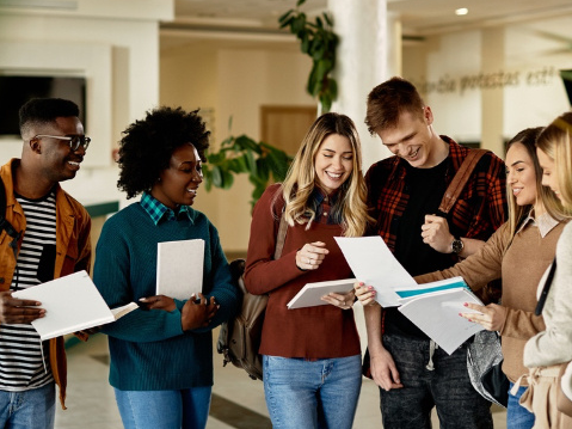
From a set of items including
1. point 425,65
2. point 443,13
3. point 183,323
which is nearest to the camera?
point 183,323

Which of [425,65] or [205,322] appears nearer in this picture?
[205,322]

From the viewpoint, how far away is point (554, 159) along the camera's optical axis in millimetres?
2331

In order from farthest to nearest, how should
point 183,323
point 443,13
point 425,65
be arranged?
point 425,65 → point 443,13 → point 183,323

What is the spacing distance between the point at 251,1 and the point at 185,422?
417 inches

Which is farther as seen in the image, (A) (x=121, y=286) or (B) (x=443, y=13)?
(B) (x=443, y=13)

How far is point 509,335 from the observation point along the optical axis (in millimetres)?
2642

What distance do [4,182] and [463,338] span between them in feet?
5.10

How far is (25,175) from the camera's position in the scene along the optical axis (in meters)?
2.62

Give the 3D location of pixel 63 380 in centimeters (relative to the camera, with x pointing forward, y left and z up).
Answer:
(277, 71, -53)

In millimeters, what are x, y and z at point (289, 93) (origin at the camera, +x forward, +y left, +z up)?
(17796, -73, 2488)

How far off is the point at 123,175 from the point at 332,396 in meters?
1.05

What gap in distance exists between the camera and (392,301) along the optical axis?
9.25 feet

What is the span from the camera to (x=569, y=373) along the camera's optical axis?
229 cm

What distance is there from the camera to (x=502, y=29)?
1536 cm

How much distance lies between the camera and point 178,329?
2.76 metres

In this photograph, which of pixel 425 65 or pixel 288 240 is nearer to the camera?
pixel 288 240

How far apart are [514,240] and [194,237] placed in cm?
105

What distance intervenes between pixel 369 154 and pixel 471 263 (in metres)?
4.60

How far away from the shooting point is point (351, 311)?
3076 millimetres

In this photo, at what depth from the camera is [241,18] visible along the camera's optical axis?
48.5ft

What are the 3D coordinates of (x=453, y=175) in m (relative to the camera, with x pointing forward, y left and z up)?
(3.04, -0.59, 0.14)

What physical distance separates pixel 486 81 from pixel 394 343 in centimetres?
1352
